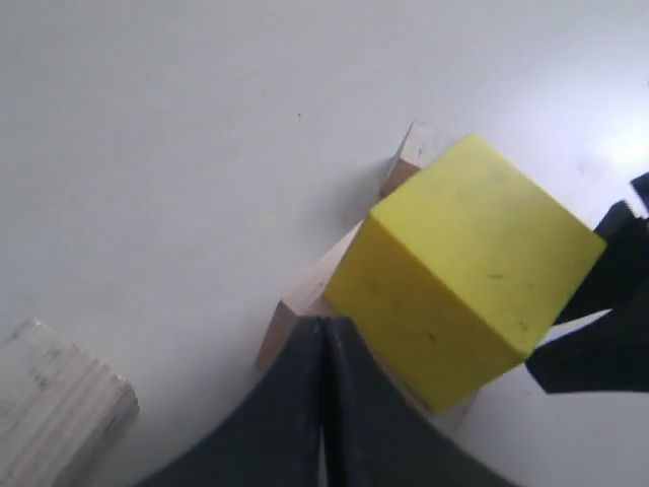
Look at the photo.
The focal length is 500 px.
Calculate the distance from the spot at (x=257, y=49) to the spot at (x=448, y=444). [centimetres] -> 36
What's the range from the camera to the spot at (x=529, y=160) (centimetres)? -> 39
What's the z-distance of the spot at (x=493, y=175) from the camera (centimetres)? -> 17
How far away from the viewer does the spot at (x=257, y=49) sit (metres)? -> 0.39
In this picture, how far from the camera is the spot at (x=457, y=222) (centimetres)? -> 16
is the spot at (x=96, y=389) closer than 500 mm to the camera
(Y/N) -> Y
